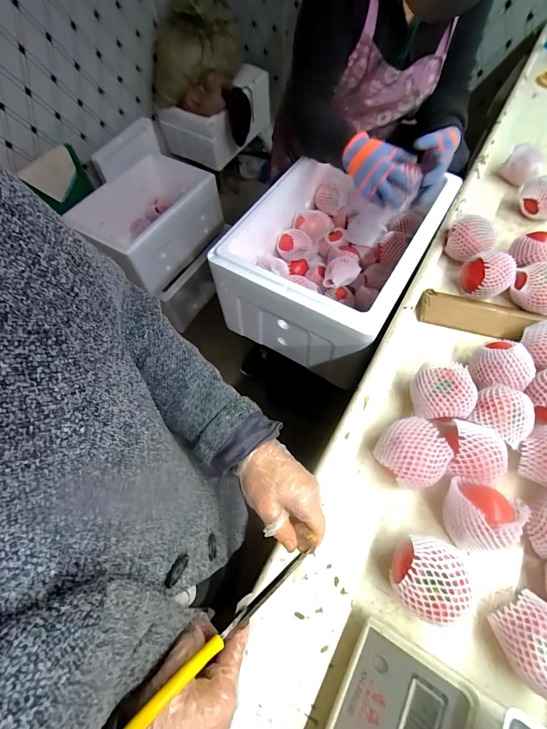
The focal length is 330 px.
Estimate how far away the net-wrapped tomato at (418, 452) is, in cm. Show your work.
Endpoints: (388, 426), (440, 480)
Actual size ≈ 10.2 cm
Size in the image = √((440 − 388)² + (480 − 426)²) = 75 px
Depth = focal length × actual size / size in the image = 330 × 10.2 / 75 = 44.9 cm
